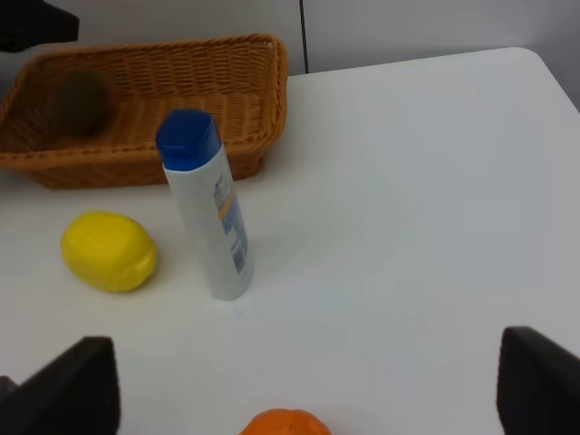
sensor-to-spot at pixel [173, 120] distance: 36.3cm
distance camera to the spot at pixel [13, 287]: 48.8cm
the spot at pixel [459, 198] distance to camera: 52.0cm
